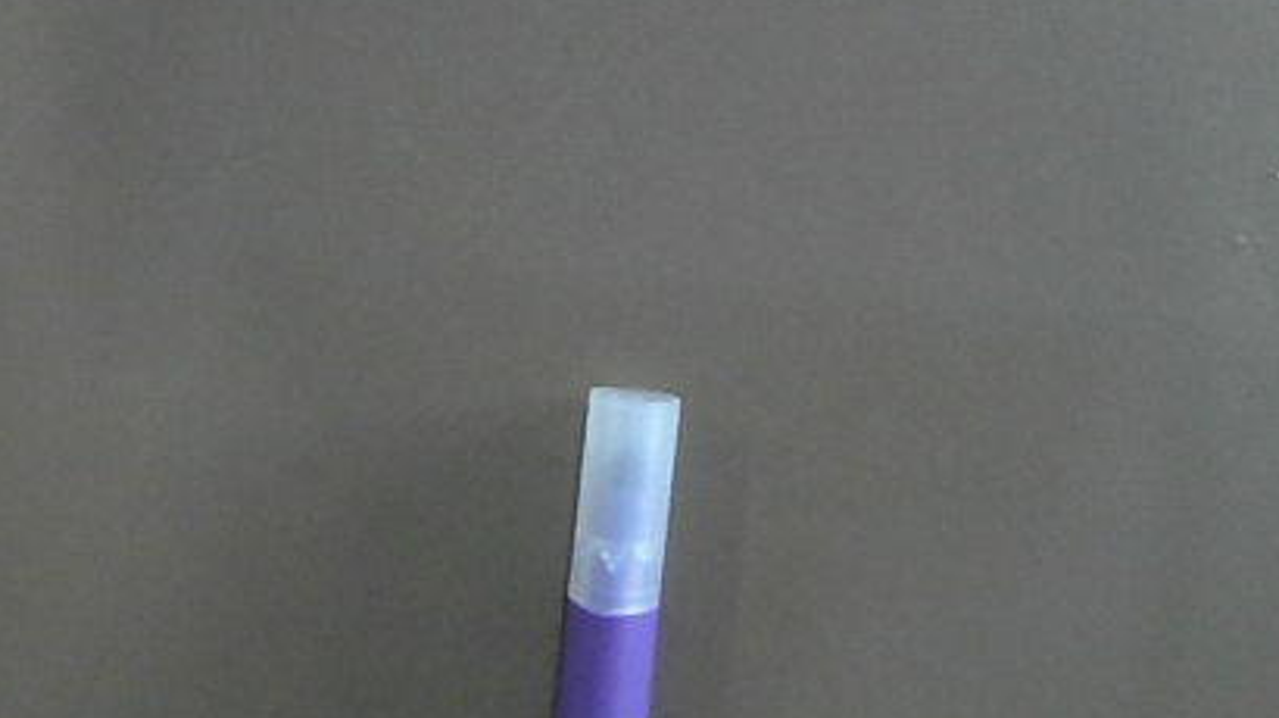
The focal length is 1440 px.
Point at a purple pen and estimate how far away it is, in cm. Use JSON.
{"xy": [631, 422], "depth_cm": 24.4}
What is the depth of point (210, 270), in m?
0.256
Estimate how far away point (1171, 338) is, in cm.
25.4
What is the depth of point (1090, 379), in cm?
25.4
